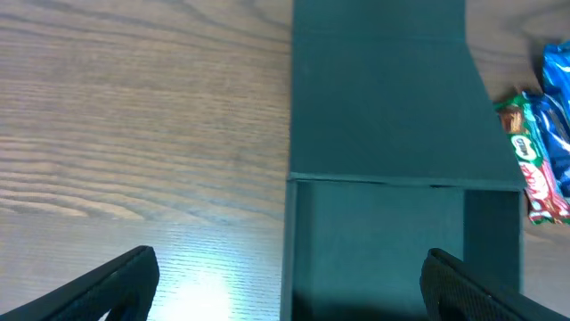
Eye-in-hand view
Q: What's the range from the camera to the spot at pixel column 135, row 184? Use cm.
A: 31.0
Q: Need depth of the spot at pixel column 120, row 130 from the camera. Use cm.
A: 31.3
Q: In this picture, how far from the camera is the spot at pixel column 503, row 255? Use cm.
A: 25.5
